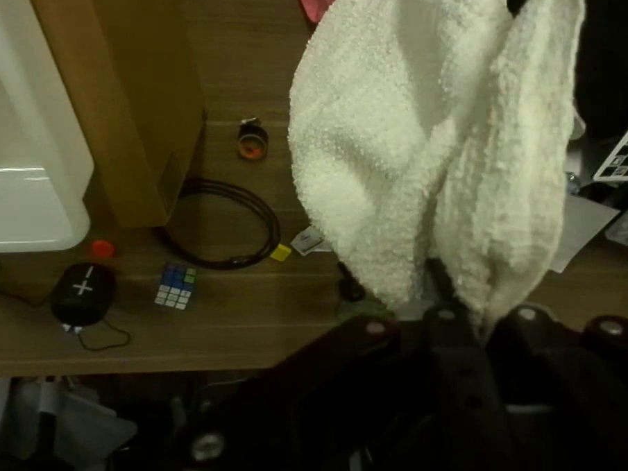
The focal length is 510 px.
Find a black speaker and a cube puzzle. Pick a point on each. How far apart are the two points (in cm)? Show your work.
Black speaker: pixel (84, 293), depth ≈ 89.8 cm
Cube puzzle: pixel (175, 288), depth ≈ 95.1 cm
Difference in the image plane ≈ 14.0 cm
Depth difference = 95.1 − 89.8 = 5.3 cm
Distance = √(difference in the image plane² + depth difference²) = √(14.0² + 5.3²) = 15.0 cm
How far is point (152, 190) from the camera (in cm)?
53.0
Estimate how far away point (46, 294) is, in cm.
101.0
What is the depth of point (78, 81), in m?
0.433
